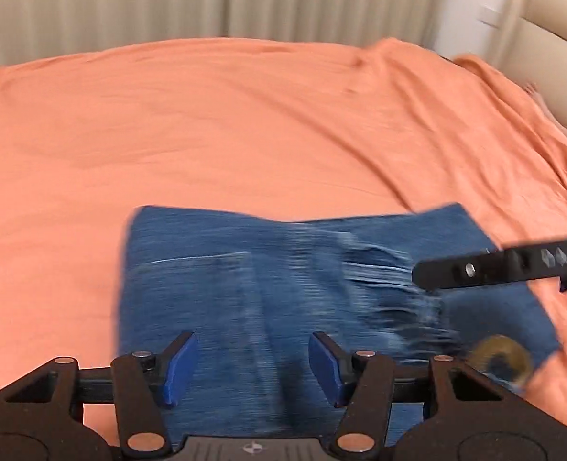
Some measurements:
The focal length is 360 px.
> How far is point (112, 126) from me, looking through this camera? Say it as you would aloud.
Four hundred twenty-eight millimetres
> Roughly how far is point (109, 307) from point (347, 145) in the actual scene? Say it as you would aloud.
Three hundred seventy-four millimetres
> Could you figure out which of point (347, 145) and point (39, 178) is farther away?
Point (347, 145)
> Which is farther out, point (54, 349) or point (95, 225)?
Point (95, 225)
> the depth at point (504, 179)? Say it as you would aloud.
Five hundred thirty-six millimetres
